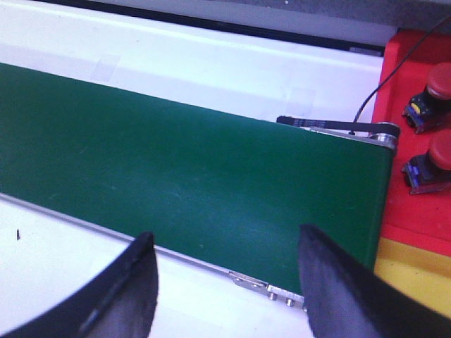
Are the gripper fingertips closer than 200 millimetres to the small red-capped push button at pixel (440, 141)? (Y/N)
N
how much distance between gripper fingers and the red plastic tray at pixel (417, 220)
309 millimetres
